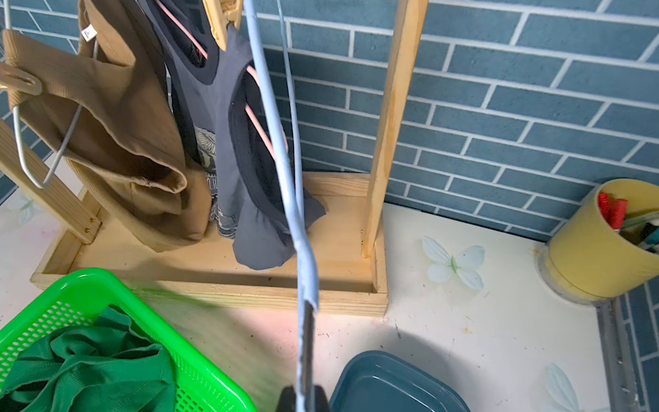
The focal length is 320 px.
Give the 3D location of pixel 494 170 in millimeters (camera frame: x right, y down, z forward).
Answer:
(258, -52, 554)

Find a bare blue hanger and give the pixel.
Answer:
(284,149)

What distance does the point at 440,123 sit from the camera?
0.515 m

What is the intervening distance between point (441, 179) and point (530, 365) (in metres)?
0.290

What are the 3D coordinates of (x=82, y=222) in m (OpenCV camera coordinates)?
(-0.449, 0.028, 0.543)

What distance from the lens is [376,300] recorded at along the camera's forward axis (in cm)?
48.6

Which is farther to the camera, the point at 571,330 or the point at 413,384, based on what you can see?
the point at 571,330

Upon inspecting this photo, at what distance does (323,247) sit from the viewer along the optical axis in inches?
22.96

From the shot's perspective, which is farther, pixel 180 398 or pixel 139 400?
pixel 180 398

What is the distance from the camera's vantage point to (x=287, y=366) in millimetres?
474

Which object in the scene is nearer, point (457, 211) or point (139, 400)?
point (139, 400)

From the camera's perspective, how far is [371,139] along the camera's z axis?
572 millimetres

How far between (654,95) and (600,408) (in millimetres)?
378

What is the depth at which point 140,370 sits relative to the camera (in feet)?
1.337

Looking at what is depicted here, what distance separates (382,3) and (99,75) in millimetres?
330

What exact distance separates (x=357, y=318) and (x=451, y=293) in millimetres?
160

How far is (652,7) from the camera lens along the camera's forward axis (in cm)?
36.4

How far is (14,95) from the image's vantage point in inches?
9.35
